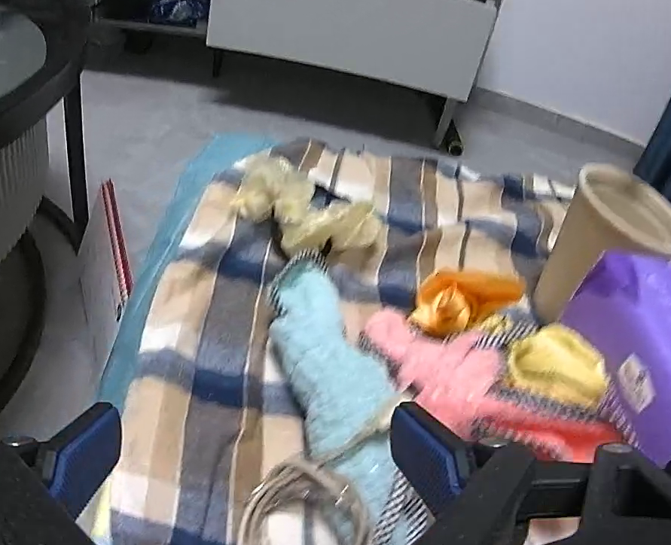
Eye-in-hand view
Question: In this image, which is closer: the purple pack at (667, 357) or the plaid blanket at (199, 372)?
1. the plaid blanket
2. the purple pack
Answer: 2. the purple pack

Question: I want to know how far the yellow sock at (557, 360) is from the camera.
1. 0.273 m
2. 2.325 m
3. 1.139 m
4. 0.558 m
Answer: 1. 0.273 m

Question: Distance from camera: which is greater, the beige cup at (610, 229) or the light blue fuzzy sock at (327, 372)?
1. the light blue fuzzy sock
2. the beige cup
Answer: 2. the beige cup

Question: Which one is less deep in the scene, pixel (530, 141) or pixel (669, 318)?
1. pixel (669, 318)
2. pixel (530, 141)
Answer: 1. pixel (669, 318)

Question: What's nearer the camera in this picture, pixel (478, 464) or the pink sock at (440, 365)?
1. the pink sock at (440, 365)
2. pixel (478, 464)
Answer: 2. pixel (478, 464)

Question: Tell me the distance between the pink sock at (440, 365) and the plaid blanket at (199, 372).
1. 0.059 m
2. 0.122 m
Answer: 2. 0.122 m

